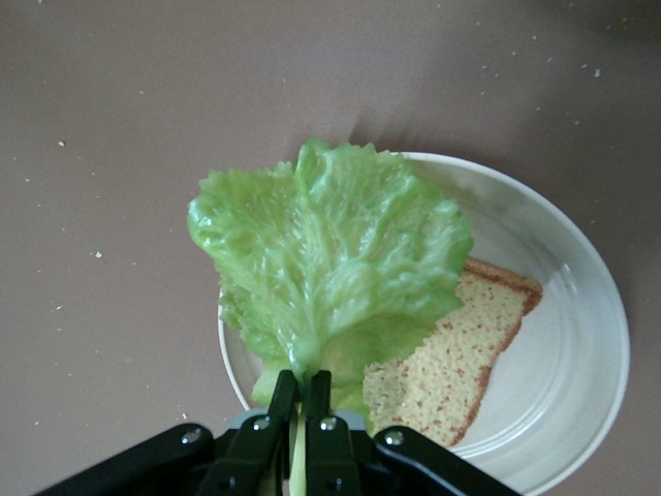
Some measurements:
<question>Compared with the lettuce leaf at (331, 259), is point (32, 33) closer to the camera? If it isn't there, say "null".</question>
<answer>no</answer>
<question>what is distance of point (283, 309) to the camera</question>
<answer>I'd say 0.140 metres.</answer>
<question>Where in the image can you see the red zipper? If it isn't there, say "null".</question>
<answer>null</answer>
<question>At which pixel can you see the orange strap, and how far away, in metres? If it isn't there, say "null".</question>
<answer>null</answer>
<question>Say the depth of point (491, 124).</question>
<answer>About 0.184 metres.</answer>
